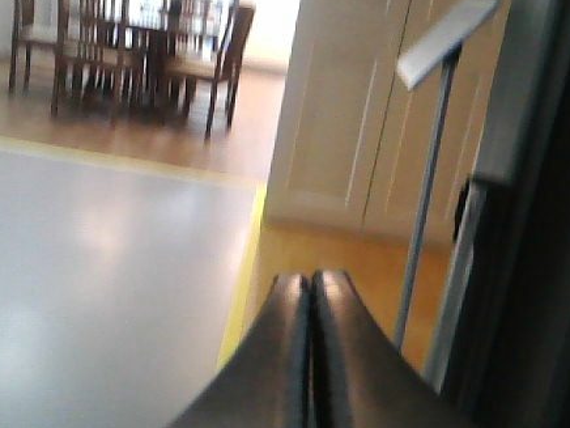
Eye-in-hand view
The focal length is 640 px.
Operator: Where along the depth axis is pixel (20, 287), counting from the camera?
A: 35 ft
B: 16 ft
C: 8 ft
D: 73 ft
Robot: C: 8 ft
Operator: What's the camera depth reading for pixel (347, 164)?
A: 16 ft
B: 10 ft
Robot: B: 10 ft
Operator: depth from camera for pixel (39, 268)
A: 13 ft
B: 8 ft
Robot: B: 8 ft
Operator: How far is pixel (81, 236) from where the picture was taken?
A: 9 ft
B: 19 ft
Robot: A: 9 ft
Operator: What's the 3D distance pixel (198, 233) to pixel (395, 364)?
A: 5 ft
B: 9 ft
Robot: B: 9 ft
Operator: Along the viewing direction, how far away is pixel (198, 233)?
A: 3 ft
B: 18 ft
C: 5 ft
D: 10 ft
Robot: D: 10 ft
